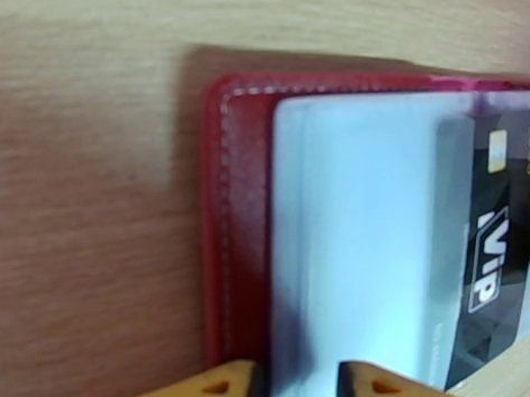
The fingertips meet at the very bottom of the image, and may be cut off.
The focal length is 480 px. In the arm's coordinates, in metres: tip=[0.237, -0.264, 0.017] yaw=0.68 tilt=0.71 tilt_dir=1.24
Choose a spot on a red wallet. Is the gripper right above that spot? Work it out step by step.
Red wallet: at (231, 223)
Where the gripper would land: (295, 373)
Gap right in the image: about -0.013 m
Gap up in the image: about 0.036 m
Image right, in the arm's axes = (cos(yaw), sin(yaw)) = (cos(0.68), sin(0.68)) = (0.778, 0.629)
Image up, in the arm's axes = (-sin(yaw), cos(yaw)) = (-0.629, 0.778)
Move = gap right * image right + gap up * image up = -0.013 * (0.778, 0.629) + 0.036 * (-0.629, 0.778) = (-0.033, 0.020) m
Goal = tip + move = (0.237, -0.264) + (-0.033, 0.020) = (0.204, -0.244) m
Distance to move = sqrt((-0.033)^2 + 0.020^2) = 0.039 m
Lined up (within 0.02 m)? 0.039 >= 0.02, so no
